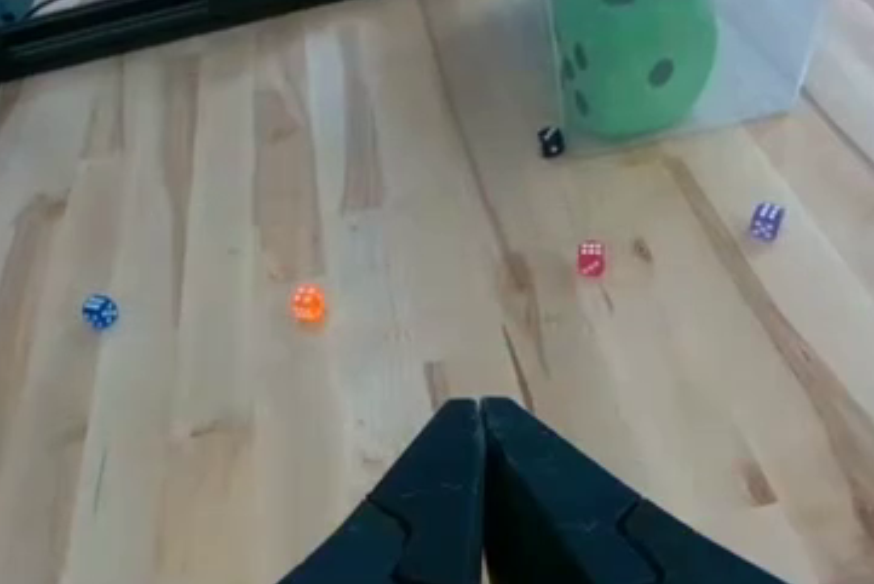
<question>Coming at the bright green die at 633,13 from the side opposite the small purple die at 768,216: is that the right or left in the camera image? Answer in JSON.</question>
<answer>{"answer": "left"}</answer>
<question>Swiping the small purple die at 768,216 away from the gripper: left or right, from the camera's view? Answer in JSON.</question>
<answer>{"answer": "right"}</answer>
<question>With a dark bar growing down from the image's top, would the bright green die at 633,13 stay uncovered longer than the small purple die at 768,216? Answer in JSON.</question>
<answer>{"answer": "no"}</answer>
<question>To centre the bright green die at 633,13 in the frame, would a left or right pan of the camera help? Answer in JSON.</question>
<answer>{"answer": "right"}</answer>
